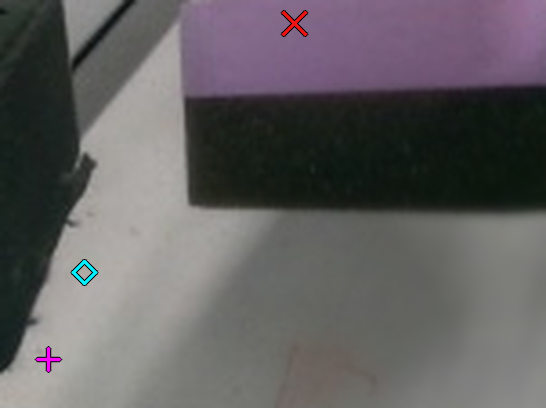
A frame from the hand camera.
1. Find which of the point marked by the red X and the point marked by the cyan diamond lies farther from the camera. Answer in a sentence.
My answer is the point marked by the cyan diamond.
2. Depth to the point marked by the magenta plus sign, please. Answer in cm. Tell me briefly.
18.4 cm.
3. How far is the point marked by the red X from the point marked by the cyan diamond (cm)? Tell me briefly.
9.7 cm
